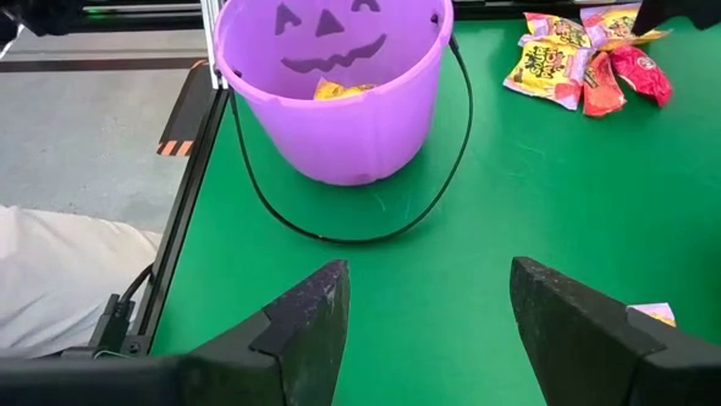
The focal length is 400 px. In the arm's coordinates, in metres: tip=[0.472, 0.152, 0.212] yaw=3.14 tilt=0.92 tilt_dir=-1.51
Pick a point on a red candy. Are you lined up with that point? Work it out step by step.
Red candy: at (637, 69)
Going straight down, the gripper lands at: (428, 391)
Error right in the image ≈ 0.229 m
Error up in the image ≈ 0.296 m
Image right, in the arm's axes = (cos(yaw), sin(yaw)) = (cos(3.14), sin(3.14)) = (-1.000, 0.002)
Image up, in the arm's axes = (-sin(yaw), cos(yaw)) = (-0.002, -1.000)
Move = error right * image right + error up * image up = 0.229 * (-1.000, 0.002) + 0.296 * (-0.002, -1.000) = (-0.230, -0.296) m
Goal = tip + move = (0.472, 0.152) + (-0.230, -0.296) = (0.242, -0.144) m
Distance to move = sqrt((-0.230)^2 + (-0.296)^2) = 0.375 m
Lined up (within 0.02 m)? 0.375 >= 0.02, so no
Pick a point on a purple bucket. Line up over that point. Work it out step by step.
Purple bucket: at (355, 40)
Going straight down, the gripper lands at: (428, 391)
Error right in the image ≈ -0.056 m
Error up in the image ≈ 0.310 m
Image right, in the arm's axes = (cos(yaw), sin(yaw)) = (cos(3.14), sin(3.14)) = (-1.000, 0.002)
Image up, in the arm's axes = (-sin(yaw), cos(yaw)) = (-0.002, -1.000)
Move = error right * image right + error up * image up = -0.056 * (-1.000, 0.002) + 0.310 * (-0.002, -1.000) = (0.055, -0.310) m
Goal = tip + move = (0.472, 0.152) + (0.055, -0.310) = (0.527, -0.158) m
Distance to move = sqrt(0.055^2 + (-0.310)^2) = 0.315 m
Lined up already (within 0.02 m)? 0.315 >= 0.02, so no
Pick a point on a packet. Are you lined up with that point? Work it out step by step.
Packet: at (546, 75)
Going straight down, the gripper lands at: (428, 391)
Error right in the image ≈ 0.137 m
Error up in the image ≈ 0.294 m
Image right, in the arm's axes = (cos(yaw), sin(yaw)) = (cos(3.14), sin(3.14)) = (-1.000, 0.002)
Image up, in the arm's axes = (-sin(yaw), cos(yaw)) = (-0.002, -1.000)
Move = error right * image right + error up * image up = 0.137 * (-1.000, 0.002) + 0.294 * (-0.002, -1.000) = (-0.138, -0.294) m
Goal = tip + move = (0.472, 0.152) + (-0.138, -0.294) = (0.334, -0.142) m
Distance to move = sqrt((-0.138)^2 + (-0.294)^2) = 0.325 m
Lined up (within 0.02 m)? 0.325 >= 0.02, so no
